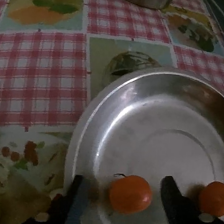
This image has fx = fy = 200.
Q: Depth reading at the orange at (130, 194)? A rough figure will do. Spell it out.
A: Fifteen centimetres
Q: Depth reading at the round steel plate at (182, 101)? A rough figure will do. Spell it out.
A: Twenty-three centimetres
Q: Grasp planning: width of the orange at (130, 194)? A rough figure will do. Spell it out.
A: Four centimetres
